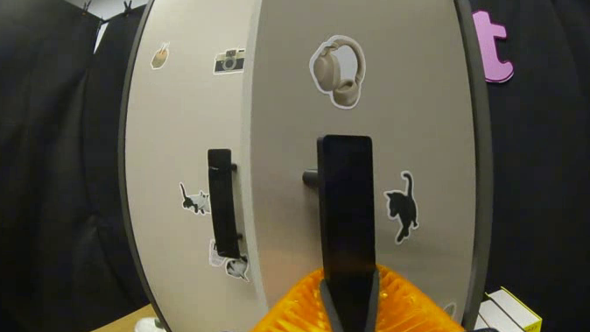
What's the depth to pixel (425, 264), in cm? about 16.0cm
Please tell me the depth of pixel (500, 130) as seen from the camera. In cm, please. about 52.2cm
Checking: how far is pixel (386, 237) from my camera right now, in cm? about 14.8cm
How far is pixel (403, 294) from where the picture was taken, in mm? about 100mm
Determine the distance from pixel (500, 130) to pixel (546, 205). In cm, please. about 25.5cm
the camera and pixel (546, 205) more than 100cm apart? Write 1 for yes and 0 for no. 0
